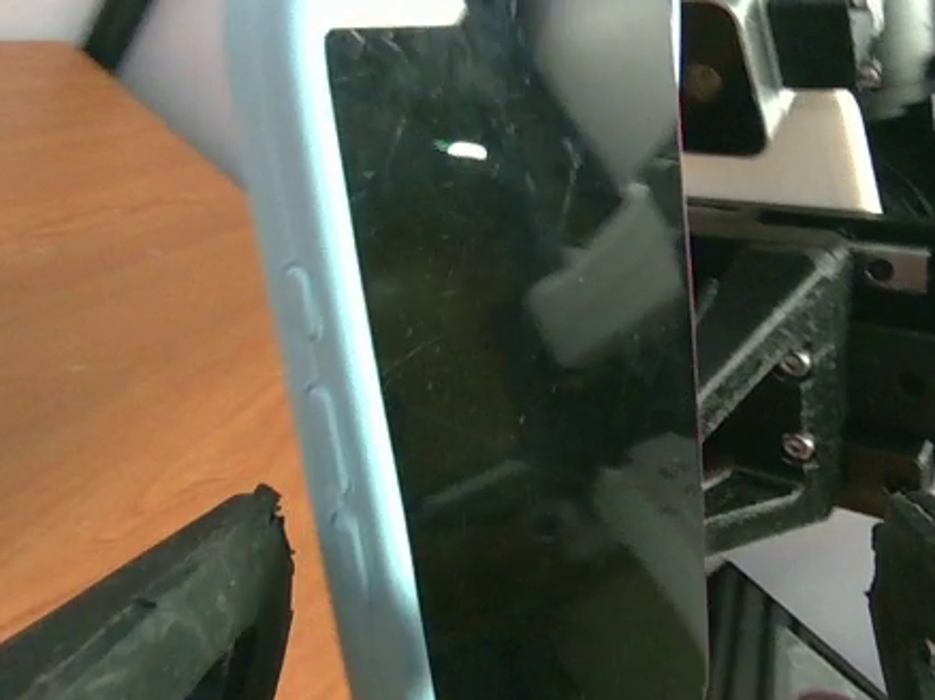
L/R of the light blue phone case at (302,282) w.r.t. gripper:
left
